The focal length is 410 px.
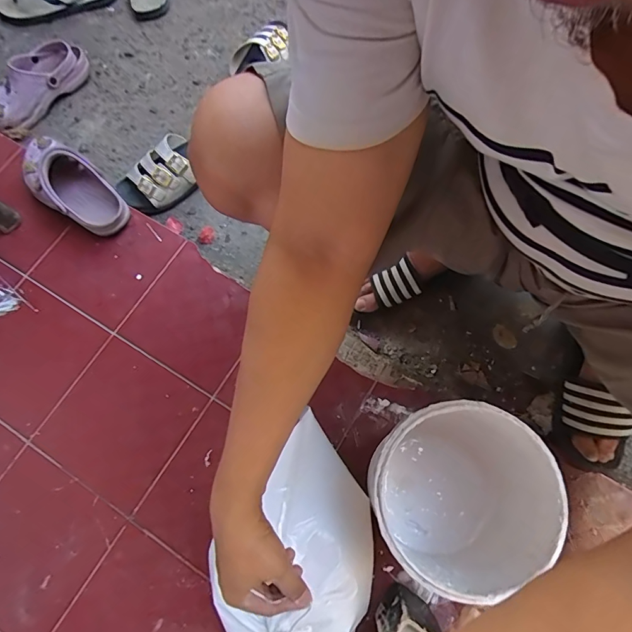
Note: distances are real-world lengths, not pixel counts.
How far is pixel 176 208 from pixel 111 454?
449 millimetres

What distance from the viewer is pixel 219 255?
74.5cm

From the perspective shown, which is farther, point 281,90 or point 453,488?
point 453,488

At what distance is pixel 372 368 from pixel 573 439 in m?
0.304

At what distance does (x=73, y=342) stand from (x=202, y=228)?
0.294 meters

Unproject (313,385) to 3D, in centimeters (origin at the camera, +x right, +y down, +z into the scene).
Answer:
(-0.2, 6.4, 37.0)

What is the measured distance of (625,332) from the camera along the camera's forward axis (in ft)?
1.306

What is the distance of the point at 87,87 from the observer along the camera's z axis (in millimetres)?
903

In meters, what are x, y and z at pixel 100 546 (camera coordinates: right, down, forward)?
(-0.307, 0.330, 0.573)

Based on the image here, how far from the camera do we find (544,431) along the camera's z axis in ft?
2.023

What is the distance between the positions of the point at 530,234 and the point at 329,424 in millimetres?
376

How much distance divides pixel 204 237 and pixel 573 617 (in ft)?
2.311

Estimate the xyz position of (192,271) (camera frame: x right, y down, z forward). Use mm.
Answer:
(-208, -73, 693)

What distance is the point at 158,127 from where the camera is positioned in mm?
862

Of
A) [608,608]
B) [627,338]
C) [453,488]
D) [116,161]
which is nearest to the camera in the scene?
[608,608]

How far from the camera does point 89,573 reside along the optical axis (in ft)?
1.847

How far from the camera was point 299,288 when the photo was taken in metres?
0.329

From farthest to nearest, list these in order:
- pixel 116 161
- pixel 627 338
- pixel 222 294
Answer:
pixel 116 161
pixel 222 294
pixel 627 338

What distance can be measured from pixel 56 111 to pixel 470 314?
92.7 centimetres

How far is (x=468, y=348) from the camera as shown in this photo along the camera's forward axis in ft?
2.192

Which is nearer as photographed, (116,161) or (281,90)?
(281,90)

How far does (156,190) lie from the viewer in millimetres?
749

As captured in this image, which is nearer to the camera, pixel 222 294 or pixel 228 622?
pixel 228 622
